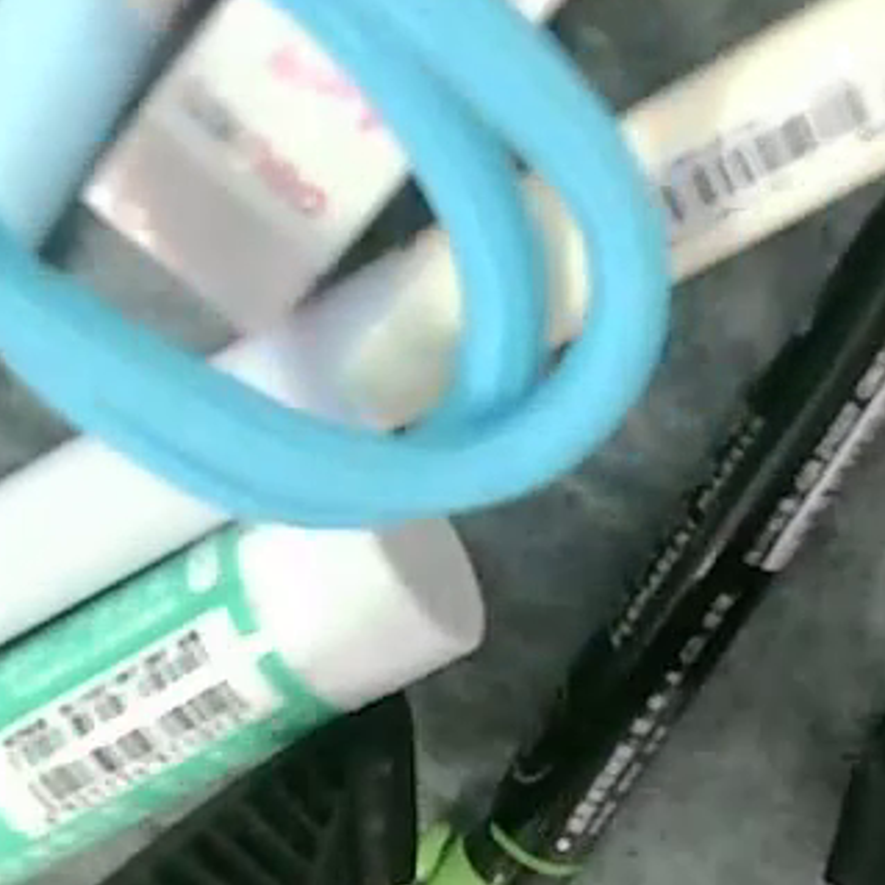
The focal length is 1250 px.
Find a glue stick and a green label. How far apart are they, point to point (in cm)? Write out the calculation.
Glue stick: pixel (267, 631), depth ≈ 10.5 cm
Green label: pixel (151, 692), depth ≈ 10.9 cm
Gap in the image plane ≈ 1.2 cm
Depth gap = 10.9 - 10.5 = 0.4 cm
Distance = √(gap in the image plane² + depth gap²) = √(1.2² + 0.4²) = 1.3 cm
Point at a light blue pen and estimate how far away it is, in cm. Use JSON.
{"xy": [65, 43], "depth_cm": 9.3}
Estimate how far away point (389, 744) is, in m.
0.115
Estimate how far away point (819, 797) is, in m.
0.127
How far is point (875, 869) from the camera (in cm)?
10.7
